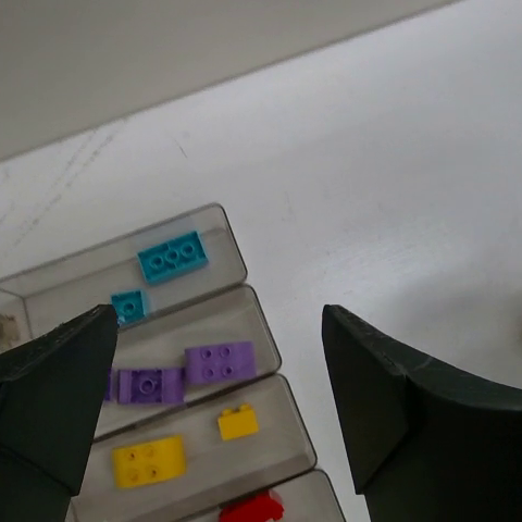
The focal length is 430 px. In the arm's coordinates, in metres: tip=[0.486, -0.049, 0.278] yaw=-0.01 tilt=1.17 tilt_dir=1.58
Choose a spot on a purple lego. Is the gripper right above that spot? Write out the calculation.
Purple lego: pixel (227, 361)
Spot straight below the gripper: (239, 357)
Error right in the image ≈ -0.010 m
Error up in the image ≈ -0.003 m
Image right, in the arm's axes = (cos(yaw), sin(yaw)) = (cos(-0.01), sin(-0.01)) = (1.000, -0.010)
Image up, in the arm's axes = (-sin(yaw), cos(yaw)) = (0.010, 1.000)
Move = error right × image right + error up × image up = -0.010 × (1.000, -0.010) + (-0.003) × (0.010, 1.000) = (-0.010, -0.003) m
Goal = tip + move = (0.486, -0.049) + (-0.010, -0.003) = (0.476, -0.052) m
Length of the move = √((-0.010)² + (-0.003)²) = 0.010 m
Lined up (within 0.02 m)? 0.010 < 0.02, so yes
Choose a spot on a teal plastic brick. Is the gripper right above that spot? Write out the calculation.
Teal plastic brick: pixel (170, 260)
Spot straight below the gripper: (239, 357)
Error right in the image ≈ -0.069 m
Error up in the image ≈ 0.095 m
Image right, in the arm's axes = (cos(yaw), sin(yaw)) = (cos(-0.01), sin(-0.01)) = (1.000, -0.010)
Image up, in the arm's axes = (-sin(yaw), cos(yaw)) = (0.010, 1.000)
Move = error right × image right + error up × image up = -0.069 × (1.000, -0.010) + 0.095 × (0.010, 1.000) = (-0.068, 0.096) m
Goal = tip + move = (0.486, -0.049) + (-0.068, 0.096) = (0.418, 0.047) m
Length of the move = √((-0.068)² + 0.096²) = 0.118 m
Lined up (within 0.02 m)? 0.118 ≥ 0.02, so no
